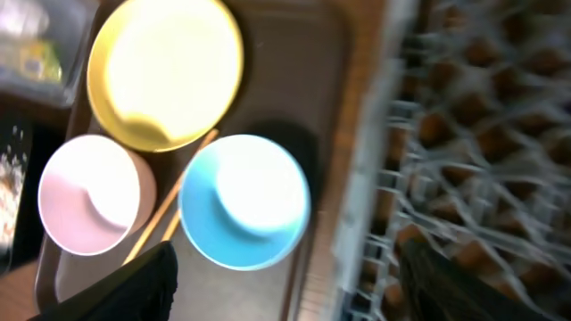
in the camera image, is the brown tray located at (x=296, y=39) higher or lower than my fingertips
Higher
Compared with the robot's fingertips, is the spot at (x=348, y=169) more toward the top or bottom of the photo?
Top
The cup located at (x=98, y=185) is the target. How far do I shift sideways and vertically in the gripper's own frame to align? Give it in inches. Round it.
Left 8 in, down 4 in
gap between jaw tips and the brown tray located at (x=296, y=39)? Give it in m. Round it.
Approx. 0.26 m
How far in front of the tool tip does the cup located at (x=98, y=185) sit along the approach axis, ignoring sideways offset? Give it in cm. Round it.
Approx. 21 cm
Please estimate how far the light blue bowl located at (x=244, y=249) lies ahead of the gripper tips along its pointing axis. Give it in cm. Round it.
Approx. 15 cm
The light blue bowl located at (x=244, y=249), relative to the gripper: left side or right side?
Left
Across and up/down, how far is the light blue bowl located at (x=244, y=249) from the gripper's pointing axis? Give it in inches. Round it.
Left 1 in, down 5 in
